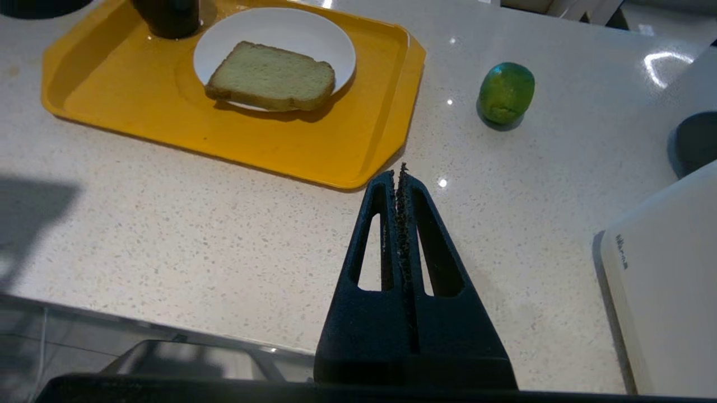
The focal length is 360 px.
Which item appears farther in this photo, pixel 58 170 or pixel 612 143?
pixel 612 143

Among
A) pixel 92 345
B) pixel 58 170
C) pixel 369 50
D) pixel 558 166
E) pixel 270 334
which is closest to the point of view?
pixel 270 334

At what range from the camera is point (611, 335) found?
33.7 centimetres

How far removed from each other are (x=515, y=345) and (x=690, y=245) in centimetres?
15.4

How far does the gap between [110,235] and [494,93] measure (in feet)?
1.432

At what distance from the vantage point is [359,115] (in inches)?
17.61

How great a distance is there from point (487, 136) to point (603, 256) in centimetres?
18.6

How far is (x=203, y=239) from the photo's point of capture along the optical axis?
34.5 centimetres

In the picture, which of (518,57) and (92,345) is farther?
(92,345)

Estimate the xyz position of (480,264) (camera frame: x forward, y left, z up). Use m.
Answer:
(0.359, -0.119, -0.063)

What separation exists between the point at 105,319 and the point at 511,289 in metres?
0.367

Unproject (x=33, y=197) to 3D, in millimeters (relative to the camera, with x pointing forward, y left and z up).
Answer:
(351, 324, 4)

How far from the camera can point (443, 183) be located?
1.335 feet

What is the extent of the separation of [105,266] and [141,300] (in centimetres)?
5.0

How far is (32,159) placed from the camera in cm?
37.3

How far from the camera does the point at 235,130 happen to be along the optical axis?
0.416 metres

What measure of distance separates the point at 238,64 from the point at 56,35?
0.271 meters

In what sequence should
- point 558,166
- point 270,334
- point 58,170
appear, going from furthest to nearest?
point 558,166, point 58,170, point 270,334

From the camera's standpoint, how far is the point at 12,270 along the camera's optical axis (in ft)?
1.026

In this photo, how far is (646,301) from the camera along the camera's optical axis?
0.296 m

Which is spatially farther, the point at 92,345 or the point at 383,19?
the point at 92,345

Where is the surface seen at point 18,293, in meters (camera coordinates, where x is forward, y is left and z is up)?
(0.303, 0.294, -0.078)

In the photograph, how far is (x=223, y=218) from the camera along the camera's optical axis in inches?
14.13
